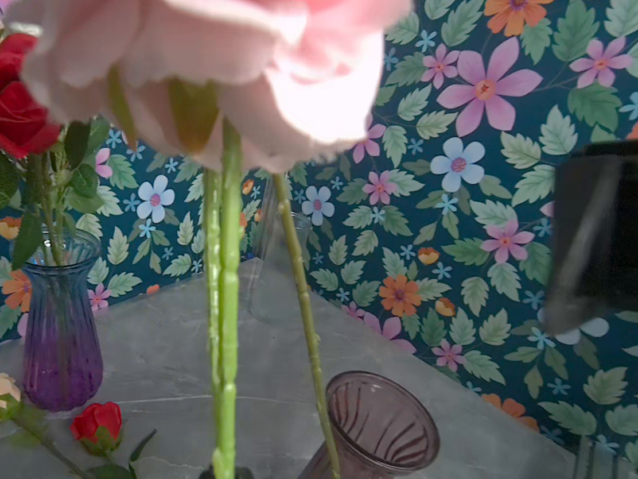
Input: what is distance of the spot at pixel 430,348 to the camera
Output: Approximately 34.6 in.
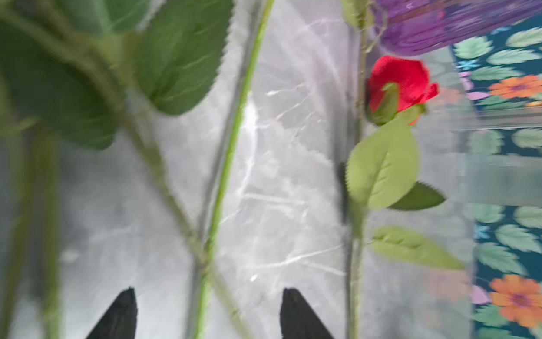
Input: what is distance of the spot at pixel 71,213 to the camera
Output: Approximately 3.9 in.
